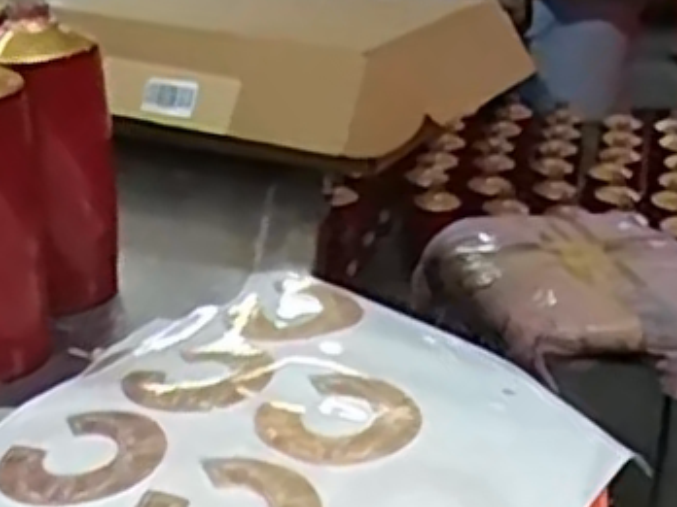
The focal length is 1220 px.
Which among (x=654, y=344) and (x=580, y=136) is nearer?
(x=654, y=344)

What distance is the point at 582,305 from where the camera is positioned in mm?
1241

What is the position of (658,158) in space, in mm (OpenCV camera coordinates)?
(562, -168, 2151)

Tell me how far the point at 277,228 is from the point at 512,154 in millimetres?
1359

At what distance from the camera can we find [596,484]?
579mm

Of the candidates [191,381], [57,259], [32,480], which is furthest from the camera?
[57,259]

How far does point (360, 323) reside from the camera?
73.8 cm

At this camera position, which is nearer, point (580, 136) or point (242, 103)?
point (242, 103)

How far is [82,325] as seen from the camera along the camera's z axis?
0.762 meters

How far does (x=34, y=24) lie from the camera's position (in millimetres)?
721

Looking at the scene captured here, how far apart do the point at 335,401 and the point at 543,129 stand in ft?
5.626

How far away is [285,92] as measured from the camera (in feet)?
3.032

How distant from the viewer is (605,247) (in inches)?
54.61

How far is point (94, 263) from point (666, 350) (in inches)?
26.46

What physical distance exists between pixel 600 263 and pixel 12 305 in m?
0.788

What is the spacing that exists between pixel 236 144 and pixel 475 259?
487 mm

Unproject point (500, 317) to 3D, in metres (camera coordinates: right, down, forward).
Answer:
(0.166, 0.066, 1.250)

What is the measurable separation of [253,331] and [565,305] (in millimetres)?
586

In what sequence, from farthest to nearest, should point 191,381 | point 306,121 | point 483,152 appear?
1. point 483,152
2. point 306,121
3. point 191,381

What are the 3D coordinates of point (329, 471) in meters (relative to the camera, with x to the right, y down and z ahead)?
(-0.004, 0.105, 0.588)

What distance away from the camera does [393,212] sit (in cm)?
207.5

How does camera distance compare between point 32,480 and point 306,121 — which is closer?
point 32,480

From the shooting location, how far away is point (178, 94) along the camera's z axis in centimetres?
97.0
